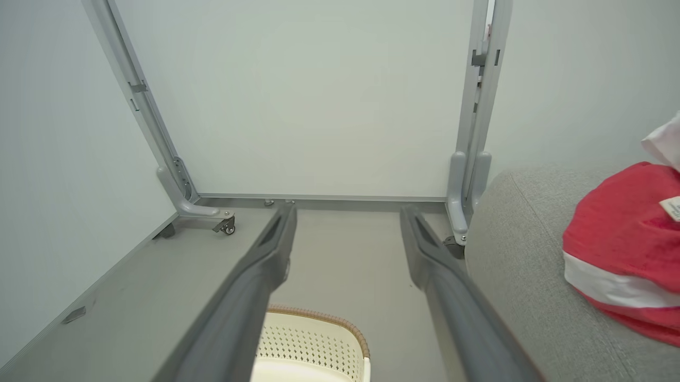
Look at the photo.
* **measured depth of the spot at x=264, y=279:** 3.1 in
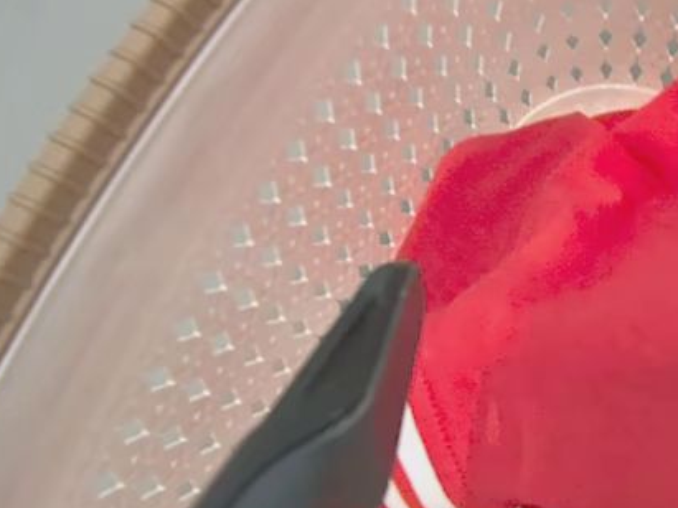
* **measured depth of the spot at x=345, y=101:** 8.2 in
